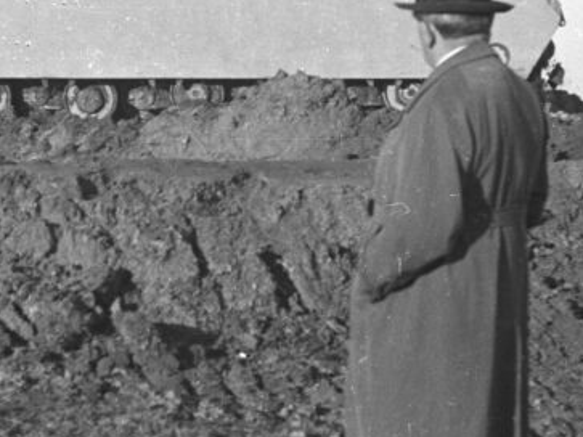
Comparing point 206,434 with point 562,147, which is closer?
point 206,434

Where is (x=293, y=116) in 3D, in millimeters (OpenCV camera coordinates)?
(14, -914, 11440)

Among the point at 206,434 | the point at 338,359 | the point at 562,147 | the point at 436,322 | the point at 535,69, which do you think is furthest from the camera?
the point at 535,69

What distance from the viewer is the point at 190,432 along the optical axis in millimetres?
5471

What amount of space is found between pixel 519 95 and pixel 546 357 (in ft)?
12.6

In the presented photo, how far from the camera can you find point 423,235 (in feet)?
9.63

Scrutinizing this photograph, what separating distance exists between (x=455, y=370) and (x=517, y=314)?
215mm

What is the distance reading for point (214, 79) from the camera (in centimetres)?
1698

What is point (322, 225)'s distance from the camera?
8094mm

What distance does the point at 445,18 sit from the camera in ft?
10.3

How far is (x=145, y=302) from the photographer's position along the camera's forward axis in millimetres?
7074

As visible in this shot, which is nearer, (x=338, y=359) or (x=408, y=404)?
(x=408, y=404)

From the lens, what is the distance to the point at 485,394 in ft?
10.1

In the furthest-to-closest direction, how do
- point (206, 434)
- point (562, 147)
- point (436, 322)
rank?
point (562, 147) → point (206, 434) → point (436, 322)

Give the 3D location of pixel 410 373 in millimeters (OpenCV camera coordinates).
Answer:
(279, 366, 3066)

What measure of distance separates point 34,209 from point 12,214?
0.14 metres

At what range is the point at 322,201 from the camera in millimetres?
8197

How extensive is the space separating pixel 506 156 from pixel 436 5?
0.41 m

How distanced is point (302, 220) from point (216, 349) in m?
1.67

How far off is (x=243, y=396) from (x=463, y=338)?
3.08 meters

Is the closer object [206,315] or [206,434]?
[206,434]

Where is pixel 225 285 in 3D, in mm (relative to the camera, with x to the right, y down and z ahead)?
(-374, 378, 7263)

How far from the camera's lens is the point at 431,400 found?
3065mm
